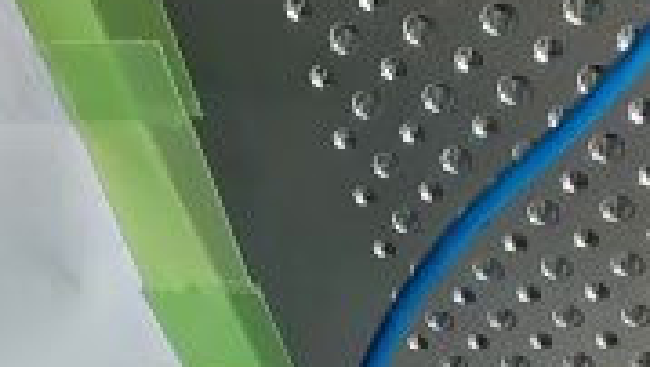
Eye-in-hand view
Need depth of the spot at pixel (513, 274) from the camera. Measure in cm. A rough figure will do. The camera is separated from the spot at pixel (513, 274) by 32 centimeters.
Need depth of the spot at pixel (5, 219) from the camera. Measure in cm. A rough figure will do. The camera is separated from the spot at pixel (5, 219) by 38 centimeters.
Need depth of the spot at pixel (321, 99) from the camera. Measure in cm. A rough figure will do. The camera is separated from the spot at pixel (321, 99) by 30 centimeters.
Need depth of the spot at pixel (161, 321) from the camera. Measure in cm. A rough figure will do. The camera is separated from the spot at pixel (161, 321) by 38 centimeters.
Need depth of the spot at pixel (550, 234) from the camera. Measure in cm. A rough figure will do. The camera is separated from the spot at pixel (550, 234) by 31 centimeters.
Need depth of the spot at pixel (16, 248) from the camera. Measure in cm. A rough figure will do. The camera is separated from the spot at pixel (16, 248) by 38 centimeters.
